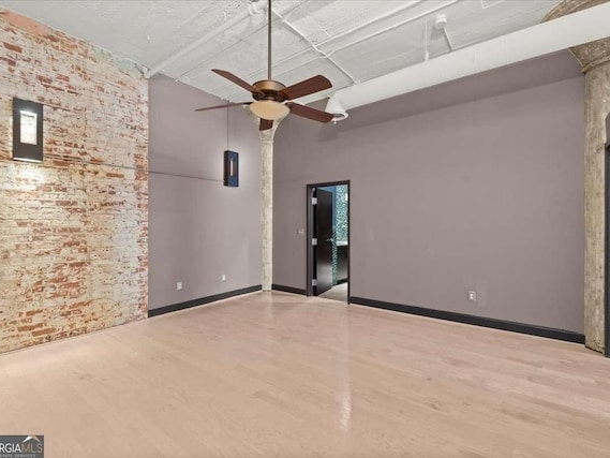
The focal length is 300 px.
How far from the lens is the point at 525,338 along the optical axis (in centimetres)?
361

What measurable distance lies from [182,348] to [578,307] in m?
4.71

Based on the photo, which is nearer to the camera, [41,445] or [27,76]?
[41,445]

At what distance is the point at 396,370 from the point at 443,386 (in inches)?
17.6

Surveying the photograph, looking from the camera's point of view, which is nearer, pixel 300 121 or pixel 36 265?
pixel 36 265

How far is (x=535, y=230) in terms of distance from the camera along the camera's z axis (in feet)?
12.1

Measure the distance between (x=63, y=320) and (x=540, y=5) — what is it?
667 centimetres

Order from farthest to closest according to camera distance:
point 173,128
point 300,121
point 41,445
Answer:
point 300,121, point 173,128, point 41,445

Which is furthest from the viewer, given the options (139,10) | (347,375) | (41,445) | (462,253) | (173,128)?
(173,128)

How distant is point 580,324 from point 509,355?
1100mm

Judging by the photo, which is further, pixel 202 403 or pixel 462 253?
pixel 462 253

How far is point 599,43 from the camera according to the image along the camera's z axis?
297cm

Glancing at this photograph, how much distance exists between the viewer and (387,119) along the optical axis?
4.90 meters

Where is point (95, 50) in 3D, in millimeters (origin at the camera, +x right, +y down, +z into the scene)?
(-2819, -2412, 4172)

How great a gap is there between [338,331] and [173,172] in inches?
145

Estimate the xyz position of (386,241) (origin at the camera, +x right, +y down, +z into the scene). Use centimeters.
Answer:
(139, 22, 498)

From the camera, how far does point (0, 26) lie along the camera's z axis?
11.2ft

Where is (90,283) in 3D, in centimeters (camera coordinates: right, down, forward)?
(-287, 73, 415)

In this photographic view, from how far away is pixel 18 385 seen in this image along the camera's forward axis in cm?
277

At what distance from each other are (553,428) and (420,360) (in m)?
1.19

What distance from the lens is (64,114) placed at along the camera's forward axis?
3.90m

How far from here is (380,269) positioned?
5.05 m

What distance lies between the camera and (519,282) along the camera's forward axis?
12.4 ft
